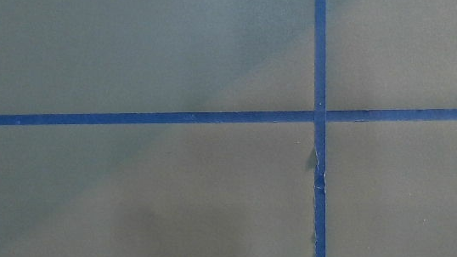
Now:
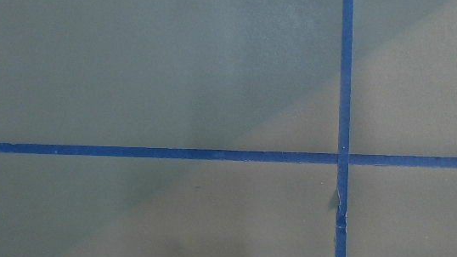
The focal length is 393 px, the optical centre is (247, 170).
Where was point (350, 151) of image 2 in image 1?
[327, 108]
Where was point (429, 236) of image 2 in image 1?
[412, 192]
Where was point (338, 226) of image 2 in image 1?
[317, 187]
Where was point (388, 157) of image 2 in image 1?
[367, 111]
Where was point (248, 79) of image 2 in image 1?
[217, 36]
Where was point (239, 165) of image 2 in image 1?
[211, 127]
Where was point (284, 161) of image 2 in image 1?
[259, 121]
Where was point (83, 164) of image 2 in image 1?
[49, 134]
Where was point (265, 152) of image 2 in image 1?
[238, 113]
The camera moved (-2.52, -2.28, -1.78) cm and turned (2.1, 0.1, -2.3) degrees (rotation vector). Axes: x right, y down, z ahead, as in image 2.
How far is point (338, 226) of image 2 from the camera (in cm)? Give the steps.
Match in image 1: (317, 187)
Lens distortion: small
Corrected for the turn = (317, 187) rotated by (-2.1, -0.1, 2.3) degrees = (315, 204)
Disparity in x = 315 - 338 = -23 px
Pixels from centre = 315 - 247 = 68 px
Depth = (focal length × move right - pixels from centre × move ahead) / disparity = (393 × (-2.52) - 68 × (-1.78)) / (-23) = (-990.36 - (-121.04)) / (-23) = -869.32 / (-23) = 37.8 cm
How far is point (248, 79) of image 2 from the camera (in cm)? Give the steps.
Match in image 1: (217, 36)
Lens distortion: small
Corrected for the turn = (217, 36) rotated by (-2.1, -0.1, 2.3) degrees = (222, 51)
Disparity in y = 51 - 79 = -28 px
Pixels from centre = 51 - 170 = -119 px
Depth = (focal length × move down - pixels from centre × move ahead) / disparity = (393 × (-2.28) - (-119) × (-1.78)) / (-28) = (-896.04 - 211.82) / (-28) = -1107.86 / (-28) = 39.6 cm
